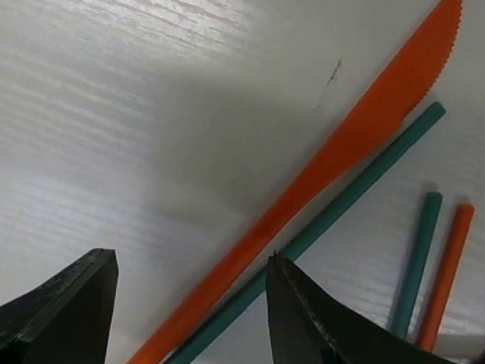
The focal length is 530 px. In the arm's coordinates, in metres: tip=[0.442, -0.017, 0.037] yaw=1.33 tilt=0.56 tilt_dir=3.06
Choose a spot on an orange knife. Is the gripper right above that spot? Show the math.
Orange knife: pixel (342, 140)
Spot straight below the gripper: (197, 234)
Gap right in the image ≈ 0.042 m
Gap up in the image ≈ 0.033 m
Image right, in the arm's axes = (cos(yaw), sin(yaw)) = (cos(1.33), sin(1.33)) = (0.238, 0.971)
Image up, in the arm's axes = (-sin(yaw), cos(yaw)) = (-0.971, 0.238)
Move = gap right * image right + gap up * image up = 0.042 * (0.238, 0.971) + 0.033 * (-0.971, 0.238) = (-0.022, 0.049) m
New position = tip + move = (0.442, -0.017) + (-0.022, 0.049) = (0.420, 0.032) m
Distance to move = sqrt((-0.022)^2 + 0.049^2) = 0.054 m
Lined up (within 0.02 m)? 0.054 >= 0.02, so no
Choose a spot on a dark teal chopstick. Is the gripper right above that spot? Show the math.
Dark teal chopstick: pixel (371, 178)
Spot straight below the gripper: (197, 234)
Gap right in the image ≈ 0.051 m
Gap up in the image ≈ 0.022 m
Image right, in the arm's axes = (cos(yaw), sin(yaw)) = (cos(1.33), sin(1.33)) = (0.238, 0.971)
Image up, in the arm's axes = (-sin(yaw), cos(yaw)) = (-0.971, 0.238)
Move = gap right * image right + gap up * image up = 0.051 * (0.238, 0.971) + 0.022 * (-0.971, 0.238) = (-0.009, 0.055) m
New position = tip + move = (0.442, -0.017) + (-0.009, 0.055) = (0.433, 0.038) m
Distance to move = sqrt((-0.009)^2 + 0.055^2) = 0.056 m
Lined up (within 0.02 m)? 0.056 >= 0.02, so no
